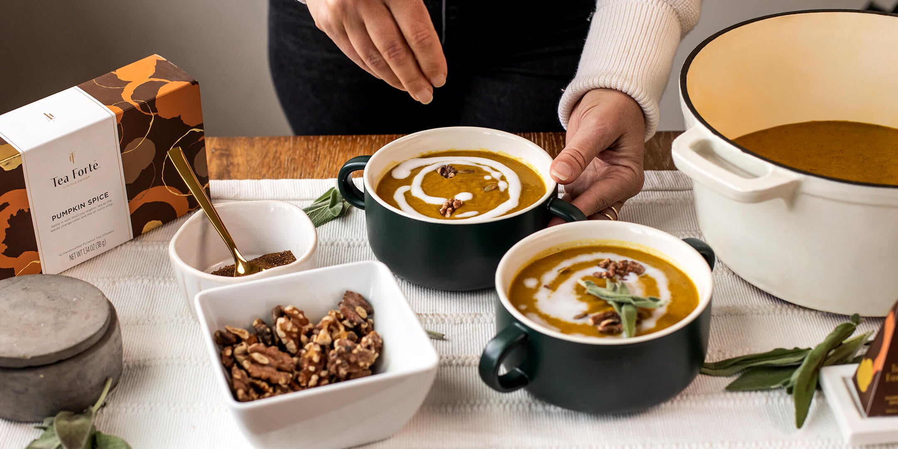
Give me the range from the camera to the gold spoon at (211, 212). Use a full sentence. The depth at the gold spoon at (211, 212) is 77.6 cm.
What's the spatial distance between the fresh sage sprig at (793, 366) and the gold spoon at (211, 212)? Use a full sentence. A string stretched from the fresh sage sprig at (793, 366) to the gold spoon at (211, 212) would measure 37.4 cm.
